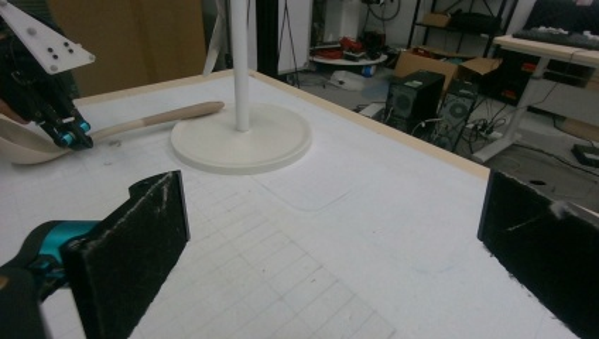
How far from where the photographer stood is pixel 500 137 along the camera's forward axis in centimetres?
187.5

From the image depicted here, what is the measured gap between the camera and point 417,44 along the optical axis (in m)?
3.163

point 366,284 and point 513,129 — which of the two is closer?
point 366,284

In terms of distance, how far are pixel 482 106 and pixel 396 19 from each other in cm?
141.1

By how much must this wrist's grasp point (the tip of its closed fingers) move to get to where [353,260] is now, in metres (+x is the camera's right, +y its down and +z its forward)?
(0.041, 0.078, 0.170)

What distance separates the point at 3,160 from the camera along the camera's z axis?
15.32 inches

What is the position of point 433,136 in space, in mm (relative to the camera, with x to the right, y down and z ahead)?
(740, -181, 1708)

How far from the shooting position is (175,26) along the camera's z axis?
177.2cm

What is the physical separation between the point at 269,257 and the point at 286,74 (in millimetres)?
2537

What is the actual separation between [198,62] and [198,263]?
193.9 cm

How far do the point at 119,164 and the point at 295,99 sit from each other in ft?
1.115

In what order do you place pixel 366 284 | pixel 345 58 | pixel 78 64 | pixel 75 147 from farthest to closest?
1. pixel 345 58
2. pixel 75 147
3. pixel 78 64
4. pixel 366 284

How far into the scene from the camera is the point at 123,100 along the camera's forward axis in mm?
570

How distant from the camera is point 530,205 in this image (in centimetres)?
7.0

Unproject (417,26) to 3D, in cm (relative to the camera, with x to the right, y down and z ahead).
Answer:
(117.8, -143.3, 306.7)

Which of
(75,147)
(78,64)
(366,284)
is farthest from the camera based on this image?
(75,147)

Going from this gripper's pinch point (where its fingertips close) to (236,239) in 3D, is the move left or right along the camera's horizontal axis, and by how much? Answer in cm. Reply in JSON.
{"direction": "left", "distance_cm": 7.0}

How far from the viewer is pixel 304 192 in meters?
0.362

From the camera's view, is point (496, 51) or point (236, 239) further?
point (496, 51)

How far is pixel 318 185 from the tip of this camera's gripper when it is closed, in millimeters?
264

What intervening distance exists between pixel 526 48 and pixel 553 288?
1543mm

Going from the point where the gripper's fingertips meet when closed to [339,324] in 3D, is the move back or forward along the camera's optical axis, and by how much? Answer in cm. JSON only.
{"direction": "forward", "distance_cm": 11.9}

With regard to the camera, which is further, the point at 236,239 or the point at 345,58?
the point at 345,58

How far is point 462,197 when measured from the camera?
1.208ft

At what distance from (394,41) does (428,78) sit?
1780 millimetres

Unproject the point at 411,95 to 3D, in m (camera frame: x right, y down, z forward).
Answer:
(0.584, -0.384, 1.603)

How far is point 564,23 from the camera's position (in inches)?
70.85
